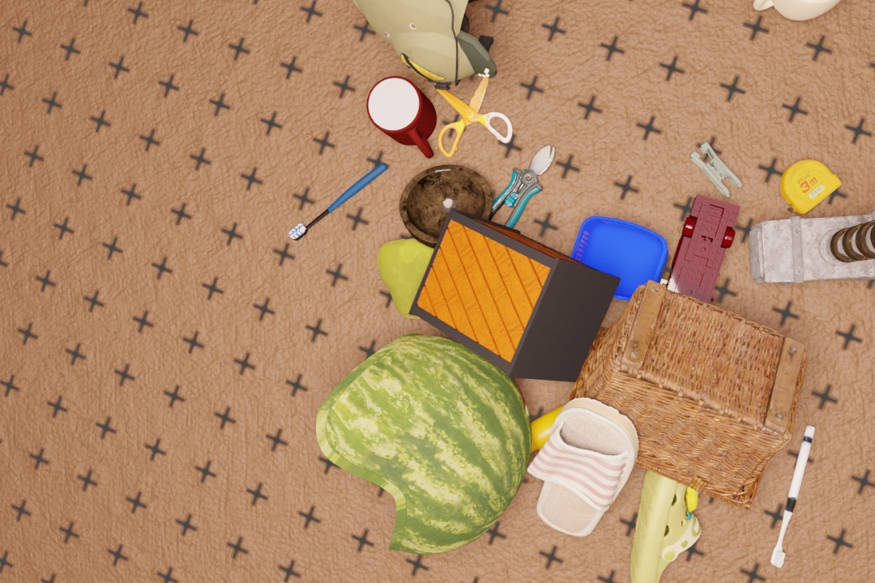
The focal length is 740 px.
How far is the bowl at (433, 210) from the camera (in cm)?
98.3
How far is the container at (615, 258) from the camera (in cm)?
95.1
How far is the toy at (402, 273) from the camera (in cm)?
100.0
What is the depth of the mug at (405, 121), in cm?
98.2
